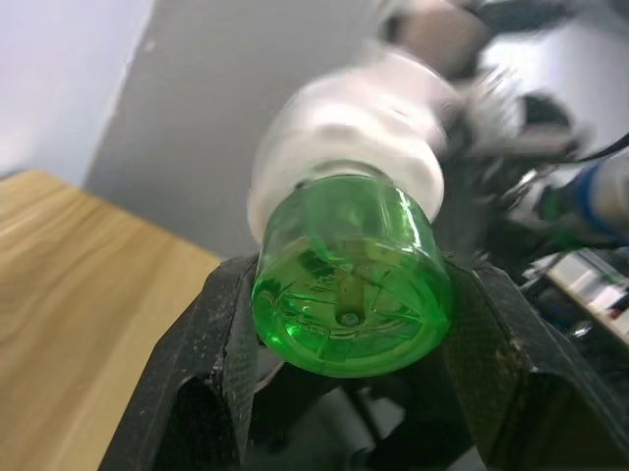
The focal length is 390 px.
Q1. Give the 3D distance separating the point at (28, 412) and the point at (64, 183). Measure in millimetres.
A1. 326 mm

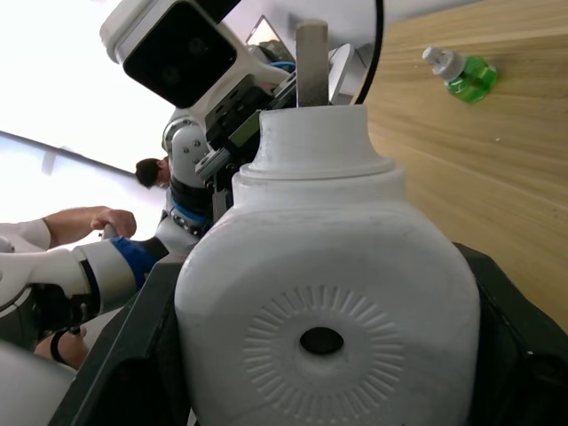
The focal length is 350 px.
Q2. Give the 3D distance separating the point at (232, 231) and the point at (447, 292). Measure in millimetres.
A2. 41 mm

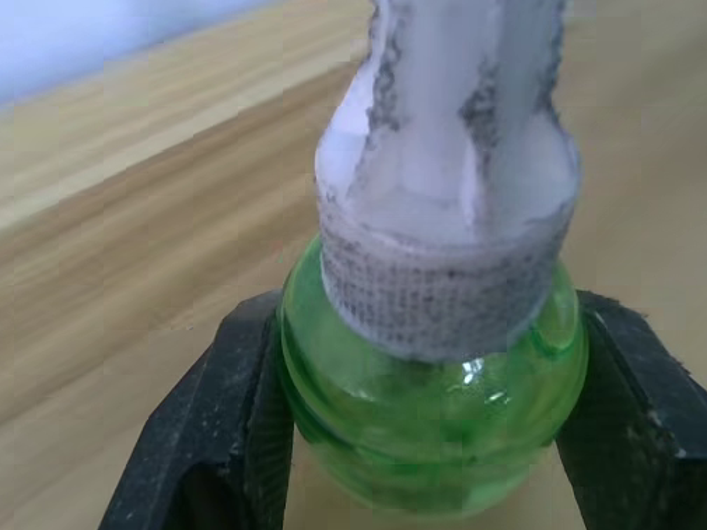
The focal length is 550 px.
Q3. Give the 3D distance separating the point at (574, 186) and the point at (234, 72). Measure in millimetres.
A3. 171 mm

